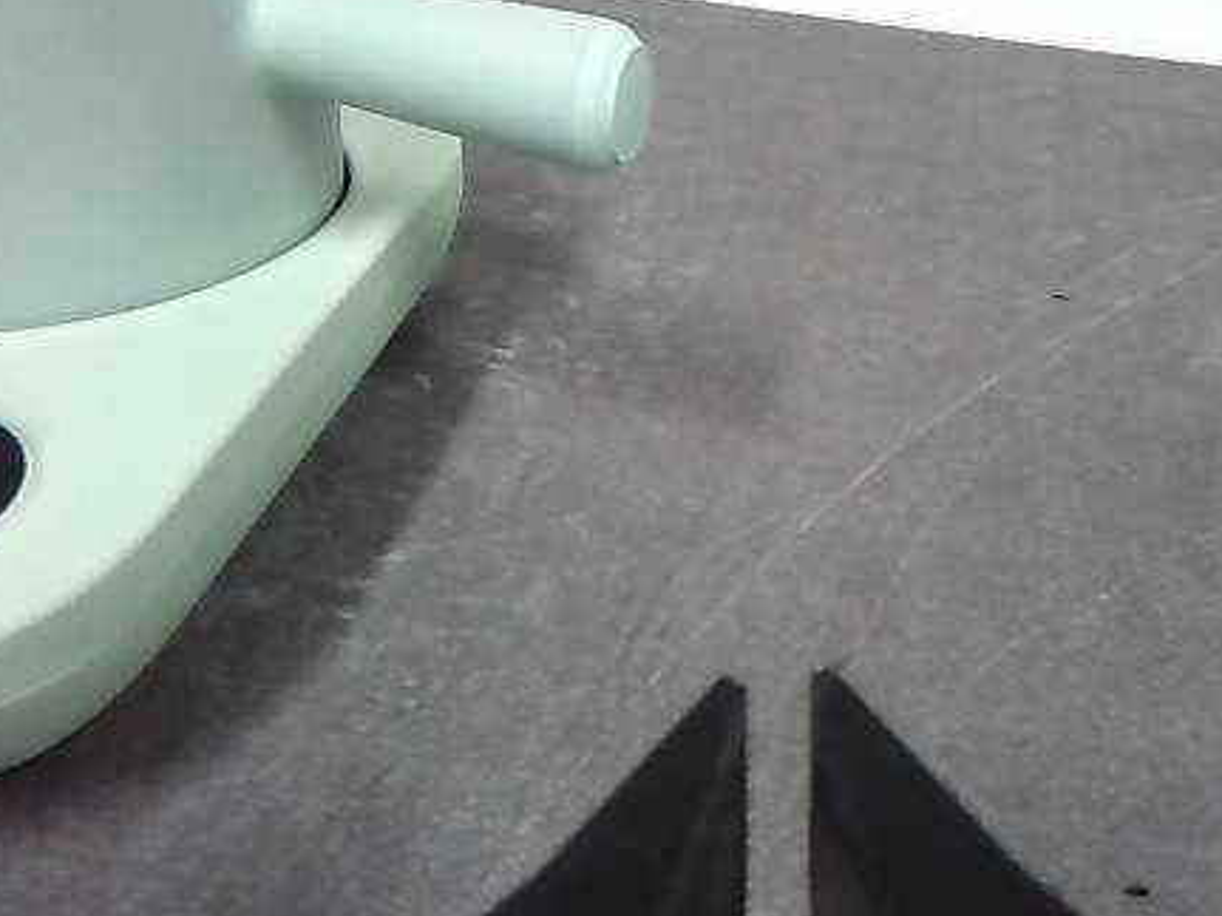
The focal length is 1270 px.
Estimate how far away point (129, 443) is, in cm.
24.4
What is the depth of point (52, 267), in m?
0.27
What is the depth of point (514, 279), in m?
0.43
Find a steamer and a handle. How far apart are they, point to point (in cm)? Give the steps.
Steamer: pixel (75, 109), depth ≈ 25.4 cm
Handle: pixel (455, 60), depth ≈ 26.8 cm
Gap in the image plane ≈ 7.3 cm
Depth gap = 26.8 - 25.4 = 1.4 cm
Distance = sqrt(gap in the image plane^2 + depth gap^2) = sqrt(7.3^2 + 1.4^2) = 7.4 cm
